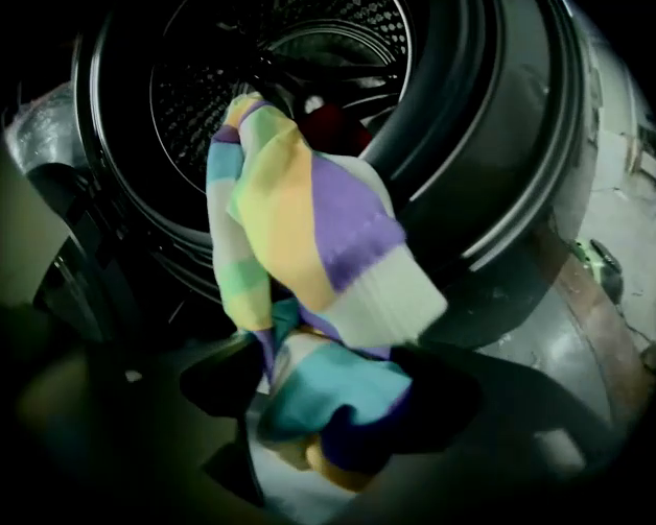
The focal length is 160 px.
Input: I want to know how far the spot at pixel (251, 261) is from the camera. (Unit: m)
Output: The spot at pixel (251, 261) sits about 0.08 m away.
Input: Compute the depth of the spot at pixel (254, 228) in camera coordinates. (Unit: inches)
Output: Around 3 in.
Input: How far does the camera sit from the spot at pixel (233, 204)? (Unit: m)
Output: Estimated at 0.08 m.
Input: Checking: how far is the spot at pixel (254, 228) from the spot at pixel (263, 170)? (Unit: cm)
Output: About 3 cm apart.
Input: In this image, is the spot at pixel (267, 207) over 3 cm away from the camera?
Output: Yes
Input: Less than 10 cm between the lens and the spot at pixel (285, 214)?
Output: Yes
